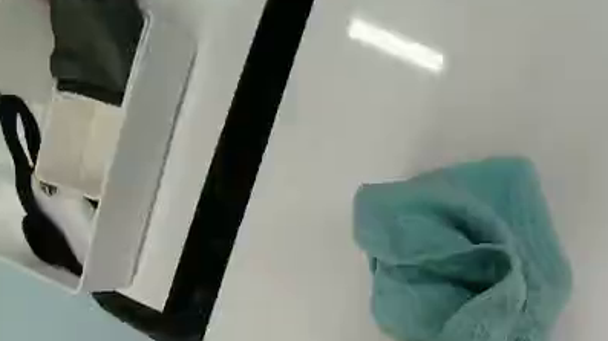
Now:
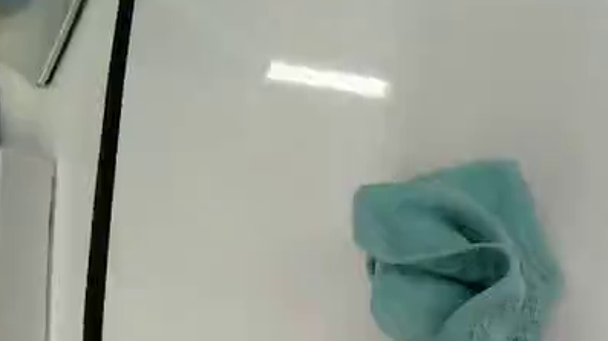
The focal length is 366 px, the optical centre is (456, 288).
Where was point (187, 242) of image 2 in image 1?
[354, 164]
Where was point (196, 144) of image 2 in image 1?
[388, 64]
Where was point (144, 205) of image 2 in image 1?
[315, 115]
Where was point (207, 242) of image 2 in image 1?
[376, 169]
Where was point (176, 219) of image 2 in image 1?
[347, 138]
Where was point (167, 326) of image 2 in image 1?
[310, 247]
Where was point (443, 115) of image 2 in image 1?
out of view
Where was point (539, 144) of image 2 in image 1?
out of view
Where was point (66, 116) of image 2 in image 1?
[219, 3]
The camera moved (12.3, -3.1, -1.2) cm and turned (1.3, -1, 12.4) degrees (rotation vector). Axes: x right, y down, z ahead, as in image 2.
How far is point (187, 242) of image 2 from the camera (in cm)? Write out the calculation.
In image 1: (354, 164)
Lens distortion: small
Without the rotation = (354, 164) rotated by (-1.3, 1, -12.4) degrees = (338, 197)
Disparity in x = 338 - 187 = 151 px
Pixels from centre = 338 - 456 = -118 px
Depth = (focal length · move right - pixels from centre · move ahead) / disparity = (366 · 12.3 - (-118) · (-1.2)) / 151 = (4501.8 - 141.6) / 151 = 4360.2 / 151 = 28.9 cm
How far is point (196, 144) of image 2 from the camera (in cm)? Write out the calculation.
In image 1: (388, 64)
Lens distortion: small
Without the rotation = (388, 64) rotated by (-1.3, 1, -12.4) degrees = (351, 95)
Disparity in x = 351 - 196 = 155 px
Pixels from centre = 351 - 456 = -105 px
Depth = (focal length · move right - pixels from centre · move ahead) / disparity = (366 · 12.3 - (-105) · (-1.2)) / 155 = (4501.8 - 126) / 155 = 4375.8 / 155 = 28.2 cm
